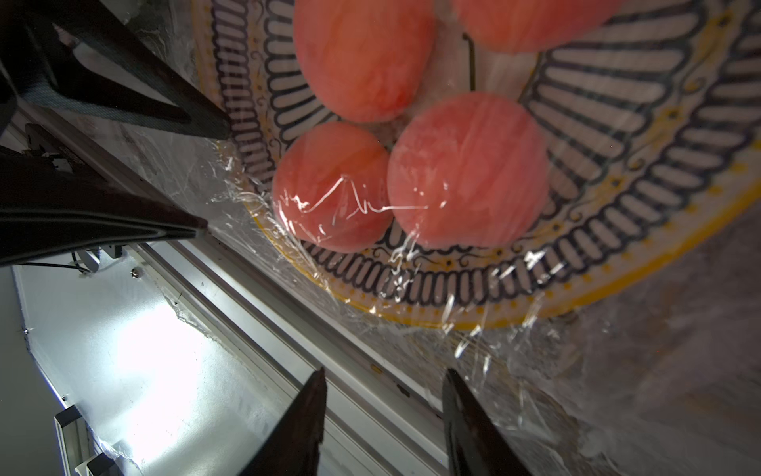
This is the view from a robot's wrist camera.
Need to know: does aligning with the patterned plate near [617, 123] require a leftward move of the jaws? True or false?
False.

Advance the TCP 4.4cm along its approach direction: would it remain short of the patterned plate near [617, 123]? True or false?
False.

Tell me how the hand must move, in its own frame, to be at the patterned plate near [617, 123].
7.2cm to the right / 7.9cm up / 2.6cm forward.

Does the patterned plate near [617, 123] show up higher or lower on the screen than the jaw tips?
Higher.

